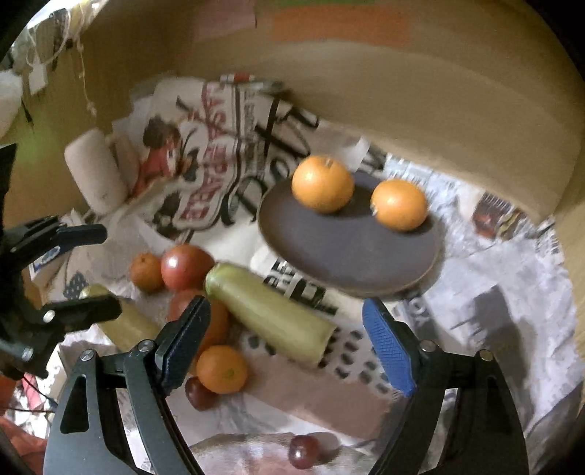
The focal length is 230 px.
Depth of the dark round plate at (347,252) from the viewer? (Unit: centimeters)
21.0 centimeters.
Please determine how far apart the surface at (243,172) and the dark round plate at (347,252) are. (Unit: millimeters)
198 millimeters.
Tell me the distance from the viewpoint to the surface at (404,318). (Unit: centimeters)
16.3 centimeters.
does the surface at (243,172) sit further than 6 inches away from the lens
Yes.
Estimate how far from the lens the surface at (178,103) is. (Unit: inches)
10.2 inches.
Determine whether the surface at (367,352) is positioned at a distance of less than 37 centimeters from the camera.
Yes.
